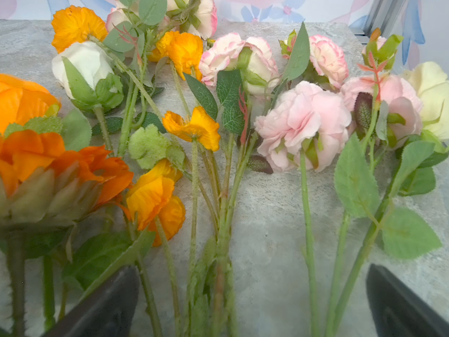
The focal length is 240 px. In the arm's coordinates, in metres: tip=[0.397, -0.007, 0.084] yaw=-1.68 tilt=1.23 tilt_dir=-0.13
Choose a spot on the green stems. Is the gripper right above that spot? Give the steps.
Green stems: pixel (222, 262)
Going straight down, the gripper lands at: (241, 317)
Gap right in the picture ≈ -0.013 m
Gap up in the picture ≈ 0.022 m
Picture right, in the arm's axes = (cos(yaw), sin(yaw)) = (cos(-1.68), sin(-1.68)) = (-0.109, -0.994)
Picture up, in the arm's axes = (-sin(yaw), cos(yaw)) = (0.994, -0.109)
Move = gap right · picture right + gap up · picture up = -0.013 · (-0.109, -0.994) + 0.022 · (0.994, -0.109) = (0.023, 0.011) m
New position = tip + move = (0.397, -0.007) + (0.023, 0.011) = (0.420, 0.004) m
Length of the move = √(0.023² + 0.011²) = 0.025 m
Lined up (within 0.02 m)? 0.025 ≥ 0.02, so no
